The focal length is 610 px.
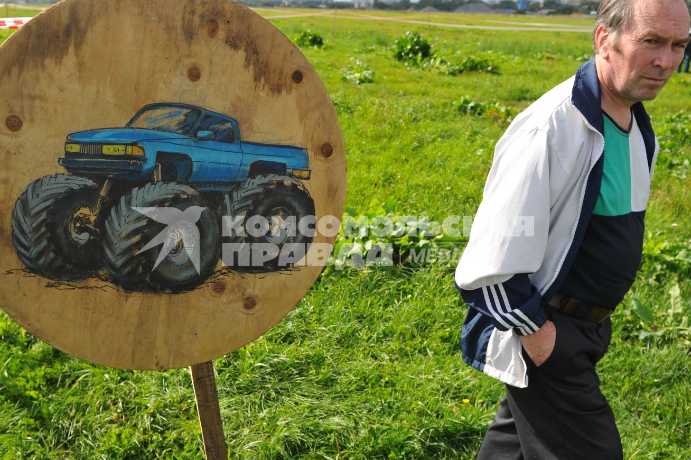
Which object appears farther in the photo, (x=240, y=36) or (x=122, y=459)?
(x=122, y=459)

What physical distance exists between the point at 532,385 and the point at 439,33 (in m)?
25.1

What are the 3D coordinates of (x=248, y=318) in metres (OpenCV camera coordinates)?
(-0.30, 0.27, 1.87)

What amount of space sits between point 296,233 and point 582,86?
102 cm

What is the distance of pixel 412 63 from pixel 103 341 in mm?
13728

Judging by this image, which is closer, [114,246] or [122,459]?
[114,246]

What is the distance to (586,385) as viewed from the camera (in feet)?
6.61

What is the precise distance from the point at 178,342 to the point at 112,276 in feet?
0.89

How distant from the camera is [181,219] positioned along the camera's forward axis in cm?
175

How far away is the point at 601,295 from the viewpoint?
2.05 metres

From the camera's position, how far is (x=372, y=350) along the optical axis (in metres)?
3.60

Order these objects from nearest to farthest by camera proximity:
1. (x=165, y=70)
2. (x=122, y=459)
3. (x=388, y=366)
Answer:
(x=165, y=70) → (x=122, y=459) → (x=388, y=366)

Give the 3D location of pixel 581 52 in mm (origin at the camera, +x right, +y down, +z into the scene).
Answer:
(7602, -5730, 20023)

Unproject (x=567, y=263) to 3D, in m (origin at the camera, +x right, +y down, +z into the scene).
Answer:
(0.70, 0.10, 1.94)

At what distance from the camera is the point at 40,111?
159cm

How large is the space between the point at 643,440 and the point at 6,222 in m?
3.01

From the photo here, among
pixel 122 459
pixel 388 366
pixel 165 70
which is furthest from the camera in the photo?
pixel 388 366

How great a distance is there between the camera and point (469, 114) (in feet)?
30.0

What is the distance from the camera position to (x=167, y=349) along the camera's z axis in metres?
1.78

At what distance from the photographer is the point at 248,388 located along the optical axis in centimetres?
329

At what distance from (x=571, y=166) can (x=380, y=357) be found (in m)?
2.00

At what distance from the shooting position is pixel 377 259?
434 cm

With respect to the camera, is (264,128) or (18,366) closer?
(264,128)
